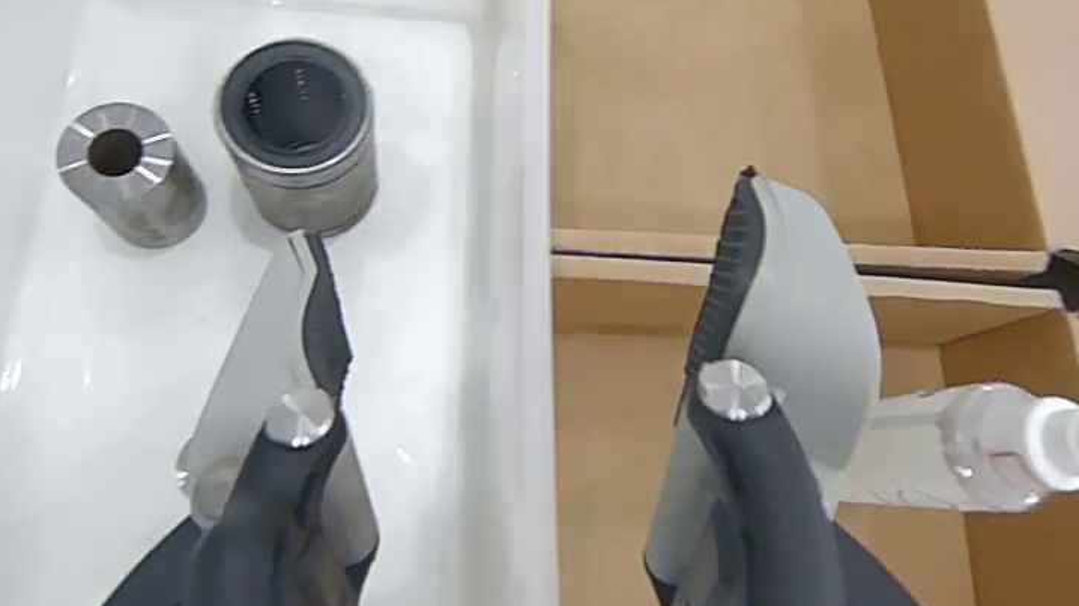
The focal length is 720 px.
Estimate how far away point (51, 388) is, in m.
0.264
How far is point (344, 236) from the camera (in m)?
0.303
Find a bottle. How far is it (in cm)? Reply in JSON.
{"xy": [977, 445], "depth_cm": 21.4}
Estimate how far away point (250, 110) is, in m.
0.248
